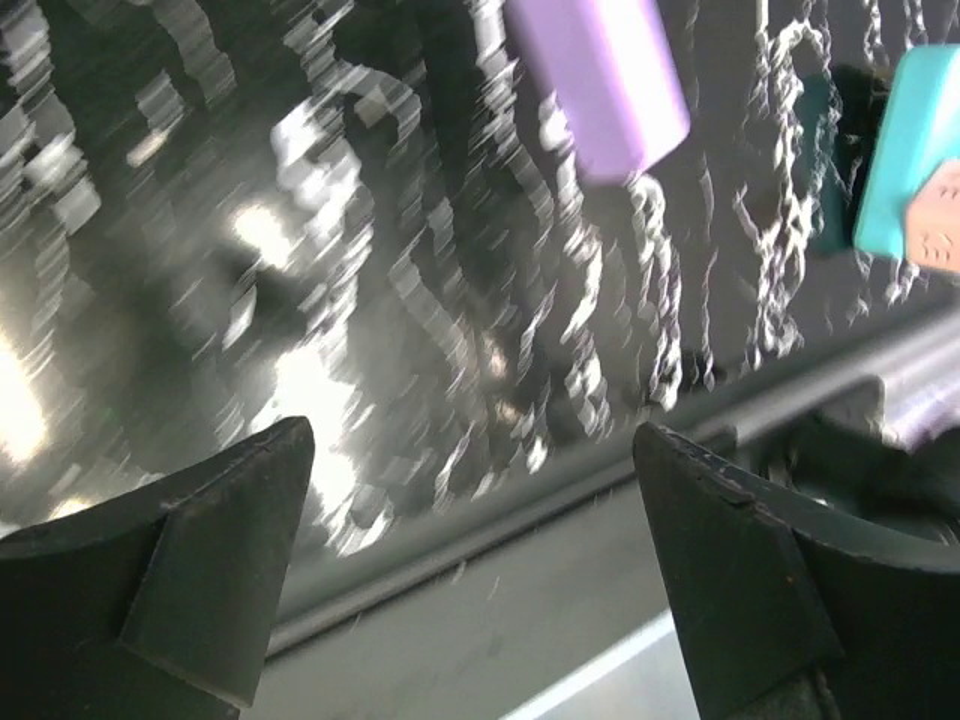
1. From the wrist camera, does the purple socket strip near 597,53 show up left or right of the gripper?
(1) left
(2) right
(2)
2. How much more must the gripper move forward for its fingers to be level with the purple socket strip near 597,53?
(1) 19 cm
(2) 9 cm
(1)
